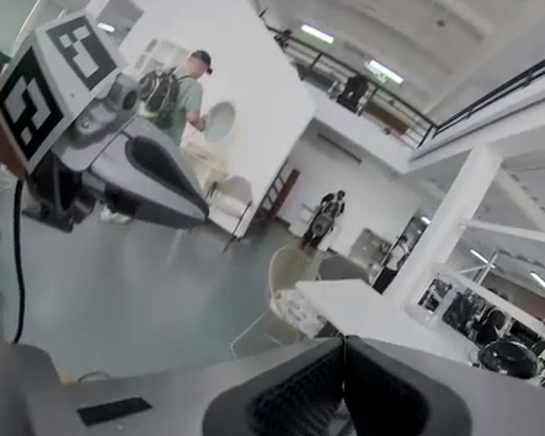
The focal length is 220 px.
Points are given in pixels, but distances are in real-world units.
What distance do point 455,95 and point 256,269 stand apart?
531.2 cm

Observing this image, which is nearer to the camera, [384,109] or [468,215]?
[468,215]

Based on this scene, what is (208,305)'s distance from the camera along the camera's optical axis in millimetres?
1643

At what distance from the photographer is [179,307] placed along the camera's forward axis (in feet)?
4.86

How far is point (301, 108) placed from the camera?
2.62m

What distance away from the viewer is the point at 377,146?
354.7cm

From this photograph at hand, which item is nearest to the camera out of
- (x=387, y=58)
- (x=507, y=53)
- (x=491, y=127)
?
(x=491, y=127)

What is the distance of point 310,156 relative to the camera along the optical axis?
4706mm

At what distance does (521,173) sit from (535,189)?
1.016ft

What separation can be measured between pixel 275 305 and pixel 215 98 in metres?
2.70

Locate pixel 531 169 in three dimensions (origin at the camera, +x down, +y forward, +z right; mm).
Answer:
(-563, 1177, 2509)

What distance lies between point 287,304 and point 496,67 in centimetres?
492.4

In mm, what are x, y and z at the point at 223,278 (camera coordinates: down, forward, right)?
(553, 2082, -475)

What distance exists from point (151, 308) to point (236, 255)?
1371 mm

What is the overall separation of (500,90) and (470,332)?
2.92 meters

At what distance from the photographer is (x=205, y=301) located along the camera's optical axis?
65.75 inches

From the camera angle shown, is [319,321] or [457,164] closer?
[319,321]

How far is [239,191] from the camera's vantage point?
2.88m

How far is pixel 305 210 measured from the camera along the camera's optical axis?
4.88 m

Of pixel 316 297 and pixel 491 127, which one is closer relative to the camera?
pixel 316 297

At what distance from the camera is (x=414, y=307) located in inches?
55.12

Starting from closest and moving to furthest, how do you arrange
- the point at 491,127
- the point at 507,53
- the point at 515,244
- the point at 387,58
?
the point at 515,244 < the point at 491,127 < the point at 507,53 < the point at 387,58

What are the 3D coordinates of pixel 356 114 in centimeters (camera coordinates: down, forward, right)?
(-202.4, 375.2, 149.4)
